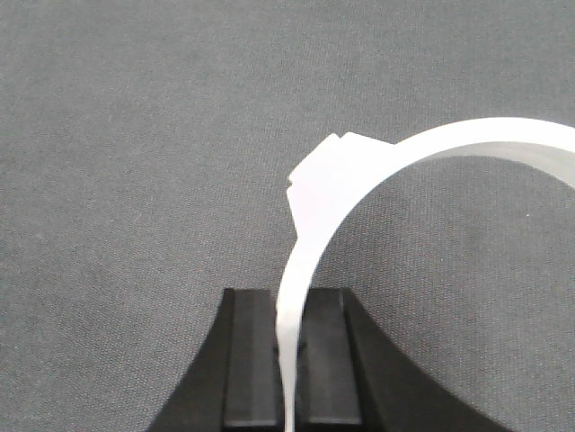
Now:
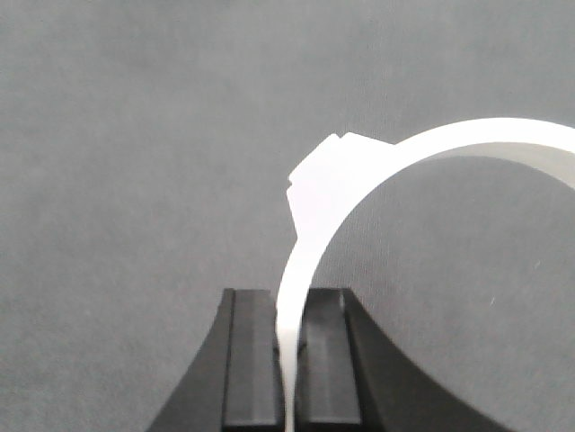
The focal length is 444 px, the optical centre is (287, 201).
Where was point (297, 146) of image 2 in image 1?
[291, 35]
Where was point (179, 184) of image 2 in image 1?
[148, 90]
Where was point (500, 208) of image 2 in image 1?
[543, 105]
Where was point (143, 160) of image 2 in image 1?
[104, 61]
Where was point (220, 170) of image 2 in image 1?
[197, 70]
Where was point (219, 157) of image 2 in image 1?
[196, 54]
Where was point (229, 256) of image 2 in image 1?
[211, 176]
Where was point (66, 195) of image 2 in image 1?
[17, 108]
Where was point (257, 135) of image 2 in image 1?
[241, 23]
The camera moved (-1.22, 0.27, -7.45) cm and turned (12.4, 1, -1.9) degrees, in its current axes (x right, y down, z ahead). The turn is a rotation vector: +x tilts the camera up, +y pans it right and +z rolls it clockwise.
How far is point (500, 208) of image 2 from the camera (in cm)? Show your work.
In image 1: (543, 105)
Lens distortion: small
Corrected for the turn = (543, 105) rotated by (-12.4, -1, 1.9) degrees = (529, 211)
Disparity in x = 529 - 500 = 29 px
Pixels from centre = 529 - 287 = 242 px
Depth = (focal length · move right - pixels from centre · move ahead) / disparity = (444 · (-1.22) - 242 · (-7.45)) / 29 = (-541.68 - (-1802.9)) / 29 = 1261.22 / 29 = 43.5 cm
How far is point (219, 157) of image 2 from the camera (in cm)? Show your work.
In image 1: (196, 54)
Lens distortion: small
Corrected for the turn = (196, 54) rotated by (-12.4, -1, 1.9) degrees = (195, 152)
Disparity in x = 195 - 219 = -24 px
Pixels from centre = 195 - 287 = -92 px
Depth = (focal length · move right - pixels from centre · move ahead) / disparity = (444 · (-1.22) - (-92) · (-7.45)) / (-24) = (-541.68 - 685.4) / (-24) = -1227.08 / (-24) = 51.1 cm
